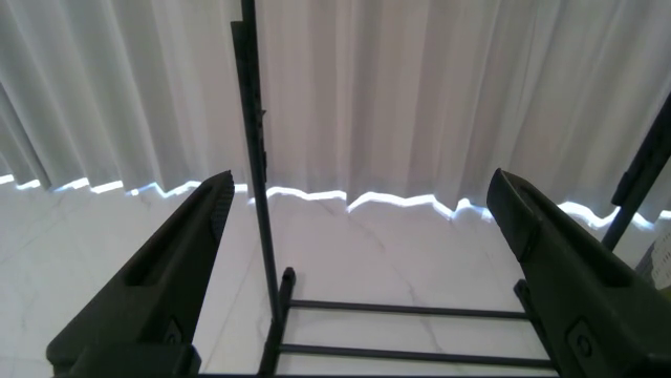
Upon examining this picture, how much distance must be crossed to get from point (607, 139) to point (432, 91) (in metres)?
0.664

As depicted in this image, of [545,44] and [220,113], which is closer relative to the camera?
[545,44]

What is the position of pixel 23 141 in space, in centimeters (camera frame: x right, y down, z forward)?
(-124.4, -19.7, 135.0)

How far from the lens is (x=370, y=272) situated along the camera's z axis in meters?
1.089

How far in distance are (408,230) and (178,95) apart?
0.991 metres

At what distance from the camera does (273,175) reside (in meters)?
1.408

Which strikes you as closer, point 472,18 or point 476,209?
point 472,18

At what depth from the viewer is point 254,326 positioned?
909 millimetres

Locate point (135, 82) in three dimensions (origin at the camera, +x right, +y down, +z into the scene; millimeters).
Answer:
(-701, -383, 1199)

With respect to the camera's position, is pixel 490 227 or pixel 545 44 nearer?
pixel 545 44

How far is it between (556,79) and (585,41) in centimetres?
12.9

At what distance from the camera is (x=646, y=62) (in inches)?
42.24

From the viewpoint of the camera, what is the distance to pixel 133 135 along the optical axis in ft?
4.387

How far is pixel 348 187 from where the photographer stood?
135.7 centimetres

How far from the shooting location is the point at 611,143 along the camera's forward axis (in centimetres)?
121.5

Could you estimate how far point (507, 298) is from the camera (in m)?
1.001

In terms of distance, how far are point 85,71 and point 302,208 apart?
919 millimetres

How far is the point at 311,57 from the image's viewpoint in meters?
1.155

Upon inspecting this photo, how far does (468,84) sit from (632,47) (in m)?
0.501

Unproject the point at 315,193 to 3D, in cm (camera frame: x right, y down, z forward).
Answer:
(-7.5, 1.5, 142.5)

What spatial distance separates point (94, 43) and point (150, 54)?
0.184 metres
